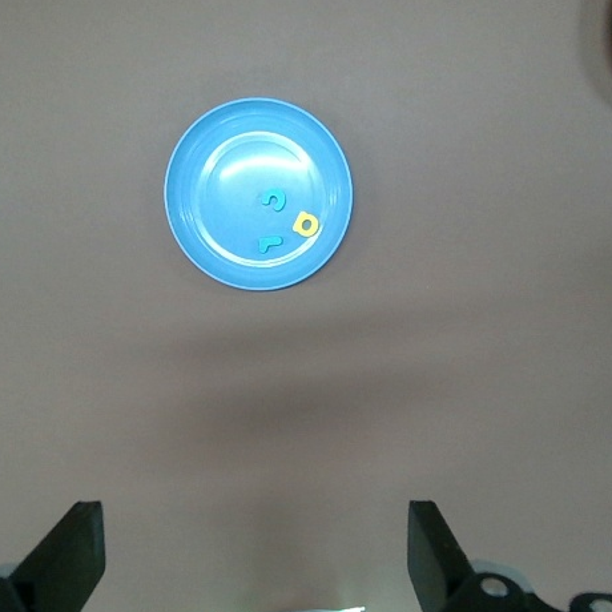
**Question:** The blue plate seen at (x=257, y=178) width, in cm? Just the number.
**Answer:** 19.6

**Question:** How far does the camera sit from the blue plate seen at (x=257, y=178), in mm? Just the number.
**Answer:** 554

